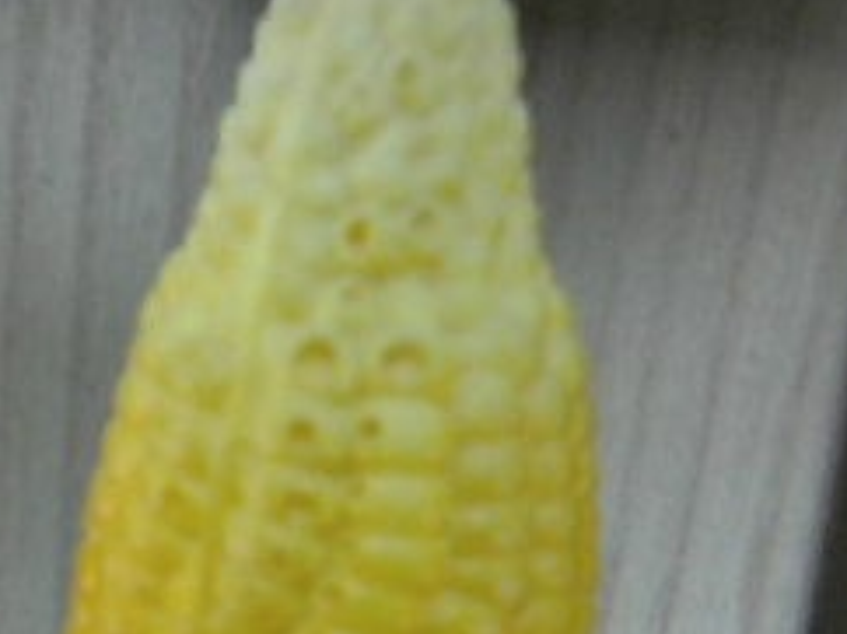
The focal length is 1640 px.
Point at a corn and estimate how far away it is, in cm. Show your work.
Location: (341, 558)
Endpoints: (77, 579), (589, 632)
Size in pixels = √((589 − 77)² + (632 − 579)²) = 515 px
Real size ≈ 3.9 cm
Depth = focal length × real size ÷ size in pixels = 1640 × 3.9 ÷ 515 = 12.4 cm
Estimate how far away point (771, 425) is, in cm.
23.2
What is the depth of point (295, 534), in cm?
11.4
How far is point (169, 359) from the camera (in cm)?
11.8
